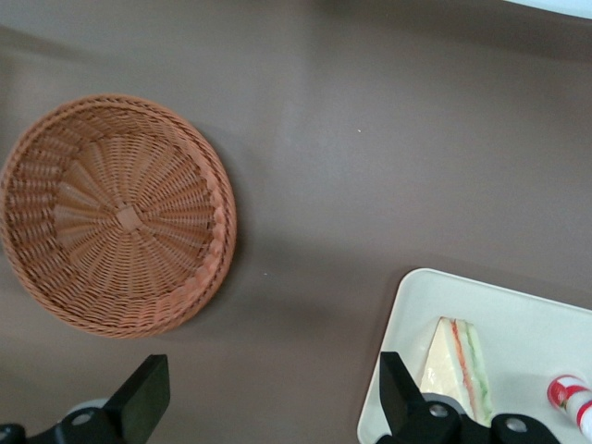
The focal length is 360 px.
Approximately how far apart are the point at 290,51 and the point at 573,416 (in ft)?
1.853

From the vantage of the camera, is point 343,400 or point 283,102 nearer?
point 283,102

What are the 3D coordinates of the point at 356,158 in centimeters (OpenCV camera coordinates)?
(7.4, -8.8, 46.1)

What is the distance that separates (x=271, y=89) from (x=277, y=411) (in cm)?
43.4

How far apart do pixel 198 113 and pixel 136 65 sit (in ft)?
0.337

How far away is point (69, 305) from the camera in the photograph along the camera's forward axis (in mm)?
451

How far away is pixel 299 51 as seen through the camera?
45.3 centimetres

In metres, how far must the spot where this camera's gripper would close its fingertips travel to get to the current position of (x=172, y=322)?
0.313

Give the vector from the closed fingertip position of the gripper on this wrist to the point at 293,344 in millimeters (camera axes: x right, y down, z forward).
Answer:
(5, 107, 323)

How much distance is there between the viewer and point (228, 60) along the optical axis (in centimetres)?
45.8

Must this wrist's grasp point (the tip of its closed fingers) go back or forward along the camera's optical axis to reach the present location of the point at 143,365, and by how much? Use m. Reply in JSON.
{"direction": "back", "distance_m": 0.031}

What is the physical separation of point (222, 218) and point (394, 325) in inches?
10.33

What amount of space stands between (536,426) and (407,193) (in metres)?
0.390

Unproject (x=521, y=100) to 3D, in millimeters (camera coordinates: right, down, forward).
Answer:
(278, -159, 445)

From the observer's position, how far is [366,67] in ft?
1.479

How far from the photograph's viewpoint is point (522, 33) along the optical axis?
438 mm

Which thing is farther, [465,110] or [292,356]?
[292,356]

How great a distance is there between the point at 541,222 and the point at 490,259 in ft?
0.258

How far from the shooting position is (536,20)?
436 millimetres

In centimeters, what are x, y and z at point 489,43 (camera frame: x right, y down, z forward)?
(23.6, -22.8, 44.1)

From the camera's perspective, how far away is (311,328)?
0.484 meters

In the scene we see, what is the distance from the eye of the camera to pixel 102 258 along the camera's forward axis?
0.474 m

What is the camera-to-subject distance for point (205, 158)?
0.413 m

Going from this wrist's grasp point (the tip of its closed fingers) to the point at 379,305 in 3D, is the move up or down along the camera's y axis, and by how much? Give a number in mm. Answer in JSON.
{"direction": "down", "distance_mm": 52}

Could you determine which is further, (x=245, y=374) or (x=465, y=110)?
(x=245, y=374)
